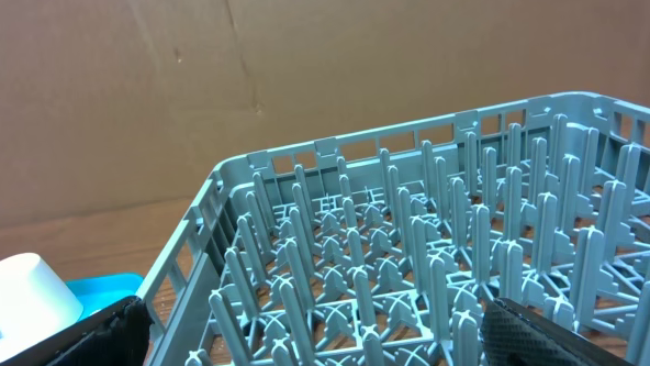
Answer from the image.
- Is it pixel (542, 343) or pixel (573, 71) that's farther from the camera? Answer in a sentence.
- Between pixel (542, 343) and pixel (573, 71), the object deeper in the scene is pixel (573, 71).
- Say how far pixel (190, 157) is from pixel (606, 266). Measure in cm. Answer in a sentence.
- As the crow flies, pixel (190, 157) to pixel (606, 266) is 59.4 cm.
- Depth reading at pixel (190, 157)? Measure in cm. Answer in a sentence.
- The distance from the camera to pixel (190, 157) comes out to 63.2 cm.
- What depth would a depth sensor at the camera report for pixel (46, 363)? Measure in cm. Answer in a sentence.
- The distance from the camera to pixel (46, 363) is 5.9 cm.
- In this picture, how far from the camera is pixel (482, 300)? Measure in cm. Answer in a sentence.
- The image puts pixel (482, 300) at a depth of 31.3 cm.
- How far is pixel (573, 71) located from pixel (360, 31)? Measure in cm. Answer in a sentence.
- The distance separating pixel (573, 71) and pixel (360, 31) is roughly 33.6 cm.
